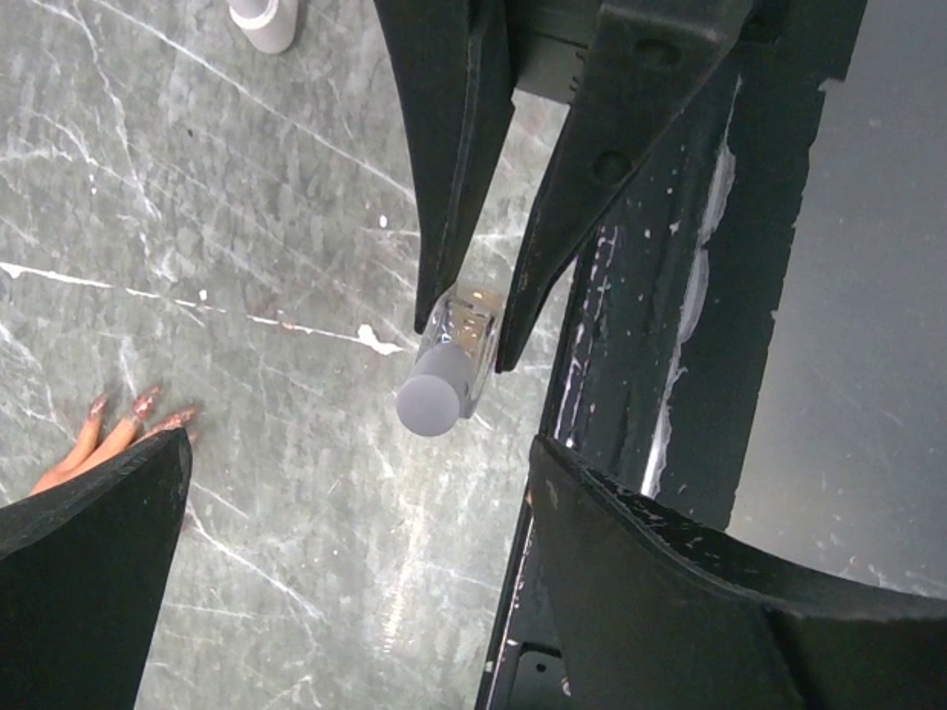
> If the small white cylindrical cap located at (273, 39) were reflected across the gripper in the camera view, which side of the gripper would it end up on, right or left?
right
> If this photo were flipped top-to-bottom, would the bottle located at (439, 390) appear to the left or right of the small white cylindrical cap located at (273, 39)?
right
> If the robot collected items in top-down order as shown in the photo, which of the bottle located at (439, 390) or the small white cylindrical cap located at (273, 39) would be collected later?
the bottle
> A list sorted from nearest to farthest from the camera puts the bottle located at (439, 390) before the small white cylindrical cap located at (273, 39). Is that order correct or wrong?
correct
